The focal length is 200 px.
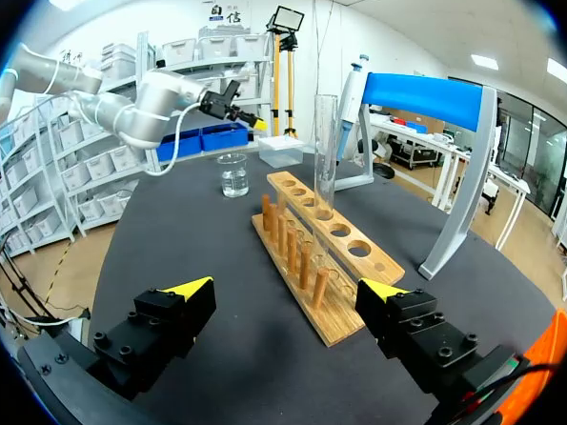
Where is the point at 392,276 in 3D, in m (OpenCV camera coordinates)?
(0.086, 0.052, 0.138)

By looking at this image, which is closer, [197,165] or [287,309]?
[287,309]

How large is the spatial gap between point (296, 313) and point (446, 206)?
7.858ft

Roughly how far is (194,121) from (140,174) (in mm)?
848

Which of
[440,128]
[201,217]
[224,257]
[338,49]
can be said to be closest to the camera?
[224,257]

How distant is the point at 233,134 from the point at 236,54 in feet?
2.568

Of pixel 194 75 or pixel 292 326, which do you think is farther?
pixel 194 75

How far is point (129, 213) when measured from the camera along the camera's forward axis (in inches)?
15.32

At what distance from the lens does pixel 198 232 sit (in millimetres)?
333

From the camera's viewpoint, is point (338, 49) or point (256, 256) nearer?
point (256, 256)

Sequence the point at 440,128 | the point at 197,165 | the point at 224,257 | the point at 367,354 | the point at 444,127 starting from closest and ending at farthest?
the point at 367,354, the point at 224,257, the point at 197,165, the point at 440,128, the point at 444,127

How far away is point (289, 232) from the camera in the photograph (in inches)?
8.49

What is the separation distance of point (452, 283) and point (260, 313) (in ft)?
0.892

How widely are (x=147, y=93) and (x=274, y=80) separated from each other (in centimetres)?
147.2

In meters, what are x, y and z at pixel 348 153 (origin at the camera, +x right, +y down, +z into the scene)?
(1.004, -0.910, 2.921)

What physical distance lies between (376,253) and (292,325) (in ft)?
0.380

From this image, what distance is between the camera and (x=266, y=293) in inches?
9.00

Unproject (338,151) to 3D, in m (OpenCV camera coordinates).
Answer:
(0.105, -0.115, 0.361)

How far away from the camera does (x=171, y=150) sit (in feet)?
4.876

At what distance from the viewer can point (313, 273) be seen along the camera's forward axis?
23.5 centimetres

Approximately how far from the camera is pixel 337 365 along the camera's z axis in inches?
5.81

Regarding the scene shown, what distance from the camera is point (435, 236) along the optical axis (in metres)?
0.292

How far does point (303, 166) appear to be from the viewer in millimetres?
588
